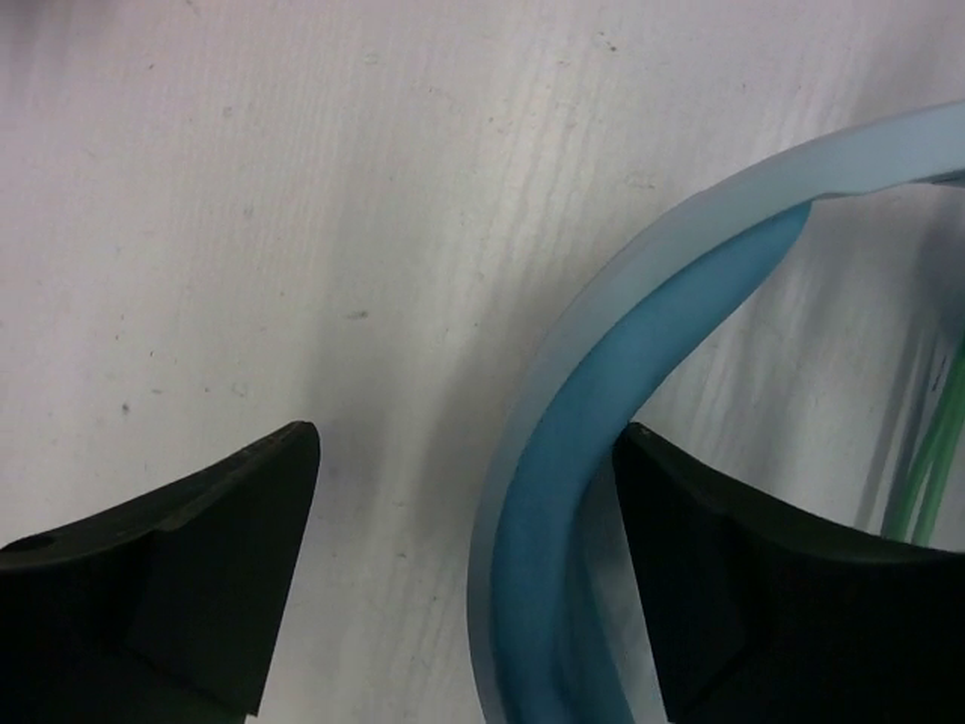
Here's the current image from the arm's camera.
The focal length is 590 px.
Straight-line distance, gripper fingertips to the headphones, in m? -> 0.056
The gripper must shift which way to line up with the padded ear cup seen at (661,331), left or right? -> right
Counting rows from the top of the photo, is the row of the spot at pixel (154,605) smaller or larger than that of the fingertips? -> larger
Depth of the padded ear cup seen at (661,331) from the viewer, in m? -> 0.102
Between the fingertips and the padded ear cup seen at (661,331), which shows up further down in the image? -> the fingertips
